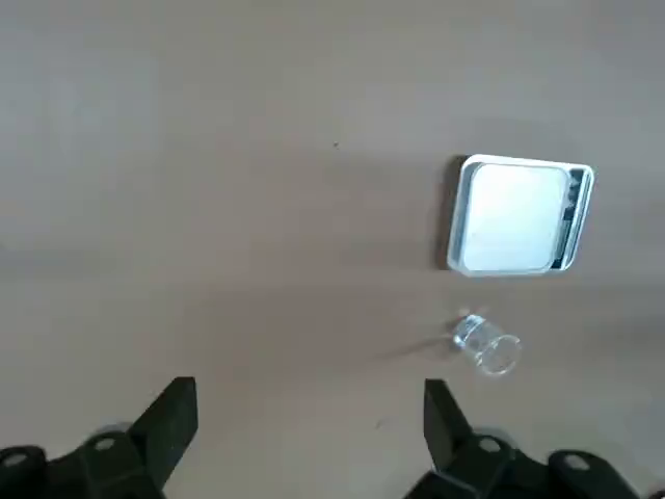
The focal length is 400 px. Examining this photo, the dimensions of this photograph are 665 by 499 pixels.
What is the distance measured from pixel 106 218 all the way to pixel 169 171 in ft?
0.273

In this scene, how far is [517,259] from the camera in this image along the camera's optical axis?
524mm

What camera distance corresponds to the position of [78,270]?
427 millimetres

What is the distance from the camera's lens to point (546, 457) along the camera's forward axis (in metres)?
0.695

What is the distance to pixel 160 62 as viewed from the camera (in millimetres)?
395

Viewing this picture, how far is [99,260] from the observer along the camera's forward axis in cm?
43.0

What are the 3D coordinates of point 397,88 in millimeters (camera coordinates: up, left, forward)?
(191, -72, 461)

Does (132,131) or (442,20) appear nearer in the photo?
(132,131)

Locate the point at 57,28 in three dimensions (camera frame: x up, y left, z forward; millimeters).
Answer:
(208, 254, 367)

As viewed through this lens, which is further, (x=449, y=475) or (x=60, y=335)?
(x=60, y=335)

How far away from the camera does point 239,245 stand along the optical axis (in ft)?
1.522

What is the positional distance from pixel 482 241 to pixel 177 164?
0.368 m

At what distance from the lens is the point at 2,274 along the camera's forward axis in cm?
41.0

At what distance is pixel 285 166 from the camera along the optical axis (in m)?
0.453

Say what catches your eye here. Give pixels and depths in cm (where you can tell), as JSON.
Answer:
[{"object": "square-plated grey balance", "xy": [514, 215], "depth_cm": 50.4}, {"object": "small clear glass beaker", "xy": [488, 344]}]

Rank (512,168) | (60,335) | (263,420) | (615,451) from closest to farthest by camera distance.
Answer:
(60,335) < (512,168) < (263,420) < (615,451)

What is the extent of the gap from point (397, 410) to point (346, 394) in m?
0.087

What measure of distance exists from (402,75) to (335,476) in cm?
55.3
